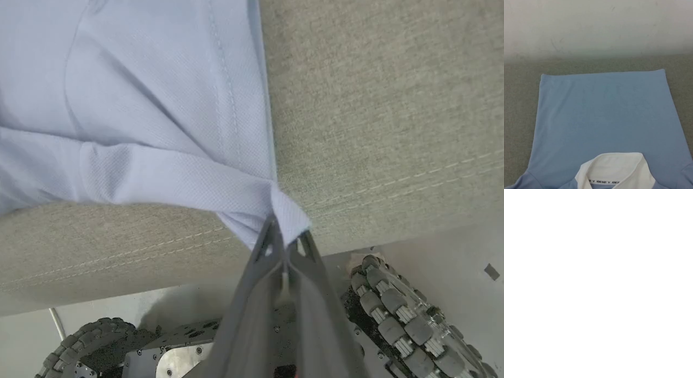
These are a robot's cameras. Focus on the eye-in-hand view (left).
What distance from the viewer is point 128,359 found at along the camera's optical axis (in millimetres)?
394

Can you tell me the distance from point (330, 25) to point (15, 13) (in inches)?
6.63

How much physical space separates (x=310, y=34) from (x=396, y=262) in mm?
358

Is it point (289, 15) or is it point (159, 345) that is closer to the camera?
point (289, 15)

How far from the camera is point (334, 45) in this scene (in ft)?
0.352

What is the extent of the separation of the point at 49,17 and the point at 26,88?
0.130 feet

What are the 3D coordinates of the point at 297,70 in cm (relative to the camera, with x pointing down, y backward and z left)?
(-5.2, -11.6, -2.0)

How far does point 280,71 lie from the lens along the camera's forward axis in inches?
4.64

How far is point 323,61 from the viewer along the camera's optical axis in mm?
111

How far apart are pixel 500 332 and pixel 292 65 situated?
43.7 cm

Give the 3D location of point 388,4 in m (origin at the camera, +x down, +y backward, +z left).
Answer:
(-0.071, -0.097, -0.052)

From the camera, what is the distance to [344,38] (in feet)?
0.345

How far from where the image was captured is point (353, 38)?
10.4 cm

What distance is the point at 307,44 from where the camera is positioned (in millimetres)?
113

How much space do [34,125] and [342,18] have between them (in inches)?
6.64

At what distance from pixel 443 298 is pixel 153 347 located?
399 mm

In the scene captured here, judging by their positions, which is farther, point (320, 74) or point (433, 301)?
point (433, 301)

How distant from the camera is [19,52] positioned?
0.513 feet

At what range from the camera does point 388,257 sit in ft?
1.217

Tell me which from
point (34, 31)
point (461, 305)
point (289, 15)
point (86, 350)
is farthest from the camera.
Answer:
point (86, 350)

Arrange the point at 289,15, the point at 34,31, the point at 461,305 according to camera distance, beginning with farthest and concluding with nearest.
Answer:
the point at 461,305, the point at 34,31, the point at 289,15

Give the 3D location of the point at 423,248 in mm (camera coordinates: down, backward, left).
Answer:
(84, -353, -240)
